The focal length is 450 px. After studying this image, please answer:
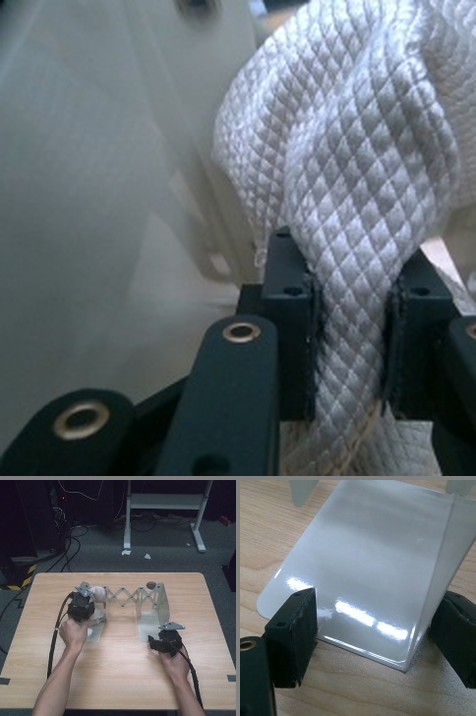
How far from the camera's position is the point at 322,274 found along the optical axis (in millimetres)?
84

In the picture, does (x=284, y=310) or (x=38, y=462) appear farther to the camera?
(x=284, y=310)

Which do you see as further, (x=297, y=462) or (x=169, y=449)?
(x=297, y=462)

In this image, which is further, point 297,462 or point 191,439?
point 297,462

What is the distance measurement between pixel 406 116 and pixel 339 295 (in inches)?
1.35

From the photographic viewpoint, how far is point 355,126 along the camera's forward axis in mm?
80

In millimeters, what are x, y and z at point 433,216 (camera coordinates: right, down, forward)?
(36, -4, 79)

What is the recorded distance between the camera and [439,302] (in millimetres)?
73

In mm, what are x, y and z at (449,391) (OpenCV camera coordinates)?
(34, 25, 69)

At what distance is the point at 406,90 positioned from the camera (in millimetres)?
77

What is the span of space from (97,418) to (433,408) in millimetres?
55

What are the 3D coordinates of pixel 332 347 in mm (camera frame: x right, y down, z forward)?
(18, 20, 83)

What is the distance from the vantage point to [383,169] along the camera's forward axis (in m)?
0.080

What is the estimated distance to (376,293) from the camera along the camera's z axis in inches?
3.15

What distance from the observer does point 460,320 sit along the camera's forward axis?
7.1cm

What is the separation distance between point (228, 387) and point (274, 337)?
0.041 ft

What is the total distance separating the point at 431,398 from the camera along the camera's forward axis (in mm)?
77

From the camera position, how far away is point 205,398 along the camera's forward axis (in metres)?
0.059
